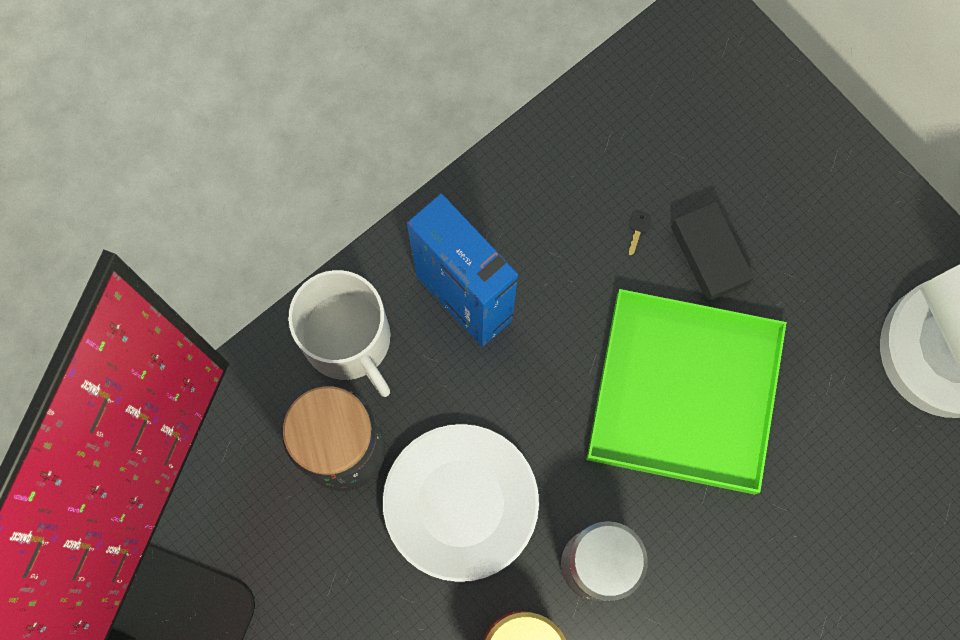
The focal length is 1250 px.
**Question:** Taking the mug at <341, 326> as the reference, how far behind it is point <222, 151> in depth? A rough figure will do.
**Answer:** ~998 mm

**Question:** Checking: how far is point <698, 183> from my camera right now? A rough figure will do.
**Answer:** ~1256 mm

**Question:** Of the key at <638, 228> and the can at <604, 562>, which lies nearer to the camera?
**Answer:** the can

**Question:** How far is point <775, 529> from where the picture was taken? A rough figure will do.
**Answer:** ~1181 mm

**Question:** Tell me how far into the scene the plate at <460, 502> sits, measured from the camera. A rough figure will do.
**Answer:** ~1181 mm

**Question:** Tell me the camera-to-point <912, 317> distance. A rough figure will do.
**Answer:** ~1191 mm

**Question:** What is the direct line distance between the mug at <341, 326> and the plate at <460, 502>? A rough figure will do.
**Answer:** ~207 mm

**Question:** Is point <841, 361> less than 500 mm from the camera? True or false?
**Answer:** false

